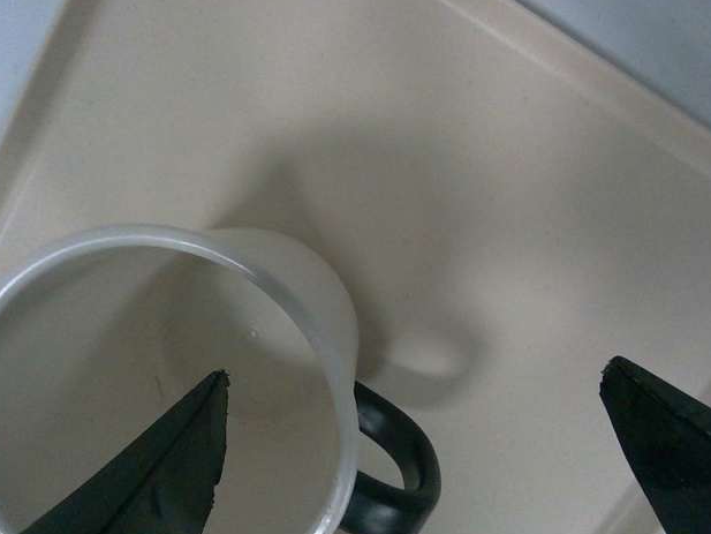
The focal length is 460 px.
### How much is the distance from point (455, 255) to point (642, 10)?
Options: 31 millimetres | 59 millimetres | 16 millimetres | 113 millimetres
113 millimetres

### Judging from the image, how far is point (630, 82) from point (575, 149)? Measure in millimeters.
29 millimetres

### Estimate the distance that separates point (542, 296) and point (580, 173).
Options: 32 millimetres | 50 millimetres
50 millimetres

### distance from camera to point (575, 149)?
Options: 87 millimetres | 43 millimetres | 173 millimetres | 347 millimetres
173 millimetres

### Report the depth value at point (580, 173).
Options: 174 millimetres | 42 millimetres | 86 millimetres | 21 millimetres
174 millimetres

